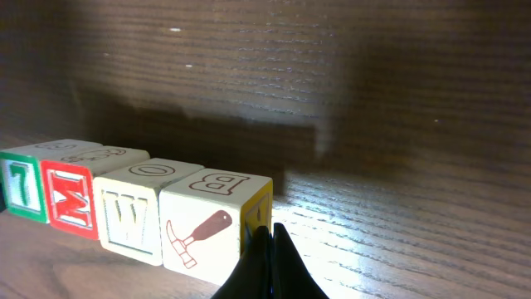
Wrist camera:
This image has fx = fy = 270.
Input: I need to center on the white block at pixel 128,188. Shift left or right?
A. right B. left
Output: B. left
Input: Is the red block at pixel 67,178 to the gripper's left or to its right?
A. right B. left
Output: B. left
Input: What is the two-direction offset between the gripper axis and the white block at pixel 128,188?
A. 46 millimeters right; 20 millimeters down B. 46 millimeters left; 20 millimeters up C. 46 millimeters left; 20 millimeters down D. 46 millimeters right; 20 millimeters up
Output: B. 46 millimeters left; 20 millimeters up
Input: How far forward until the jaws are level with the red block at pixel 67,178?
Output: 19 millimeters
